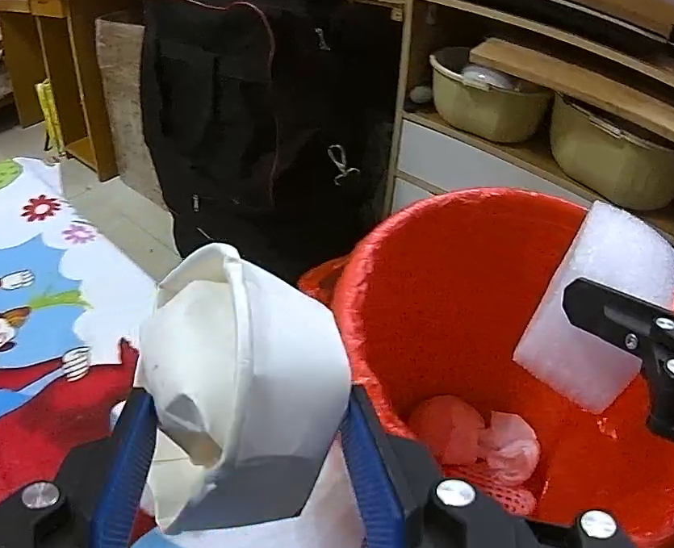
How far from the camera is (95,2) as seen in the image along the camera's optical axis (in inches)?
45.54

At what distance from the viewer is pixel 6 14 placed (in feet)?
4.97

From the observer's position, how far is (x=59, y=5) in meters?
1.11

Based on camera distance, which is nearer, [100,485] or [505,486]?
[100,485]

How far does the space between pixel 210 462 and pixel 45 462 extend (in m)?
0.16

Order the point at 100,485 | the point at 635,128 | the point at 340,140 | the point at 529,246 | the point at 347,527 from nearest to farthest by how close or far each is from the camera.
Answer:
1. the point at 100,485
2. the point at 347,527
3. the point at 529,246
4. the point at 635,128
5. the point at 340,140

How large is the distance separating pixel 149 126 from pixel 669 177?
0.95 meters

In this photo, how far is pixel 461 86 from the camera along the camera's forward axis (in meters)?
0.68

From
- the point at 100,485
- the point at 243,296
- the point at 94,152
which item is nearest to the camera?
the point at 100,485

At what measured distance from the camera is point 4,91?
1.71 meters

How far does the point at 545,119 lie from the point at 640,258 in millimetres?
623

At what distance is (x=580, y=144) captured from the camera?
0.61 meters

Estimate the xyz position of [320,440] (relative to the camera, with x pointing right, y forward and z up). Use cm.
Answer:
(-0.3, 10.5, -3.6)

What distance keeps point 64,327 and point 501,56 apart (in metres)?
0.60

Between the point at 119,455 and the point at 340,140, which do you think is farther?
the point at 340,140

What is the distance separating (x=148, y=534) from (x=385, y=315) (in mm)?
189

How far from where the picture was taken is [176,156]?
0.94 m

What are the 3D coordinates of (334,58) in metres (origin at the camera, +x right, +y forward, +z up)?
(0.006, 0.725, 0.334)

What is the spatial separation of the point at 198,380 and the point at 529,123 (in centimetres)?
72.7

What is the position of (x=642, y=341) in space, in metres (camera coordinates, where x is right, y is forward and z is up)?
(0.100, 0.137, -0.021)

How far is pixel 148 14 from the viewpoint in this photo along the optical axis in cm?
82.3

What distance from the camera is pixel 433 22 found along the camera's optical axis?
712 mm

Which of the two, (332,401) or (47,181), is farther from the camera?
(47,181)
